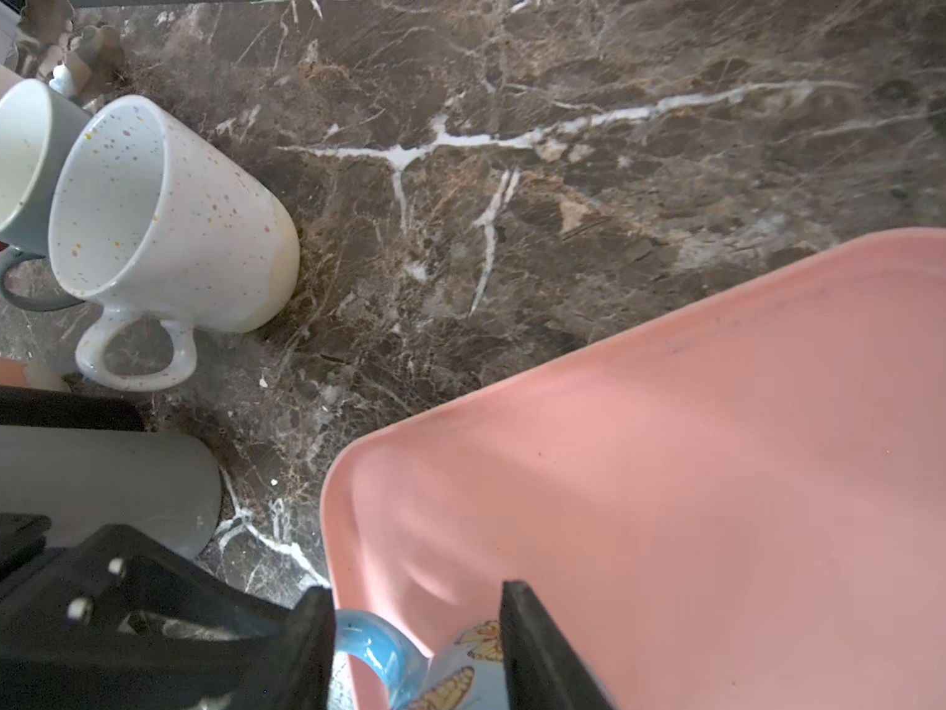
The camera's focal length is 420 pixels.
### If this photo were flipped horizontally, would the mug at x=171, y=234 appear on the right or left side of the gripper?
right

### Would lifting the mug straight up in the picture leave it on the right side of the image?
no

### To fix the centring error on the white handle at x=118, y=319, should the camera be rotated right or left?
left

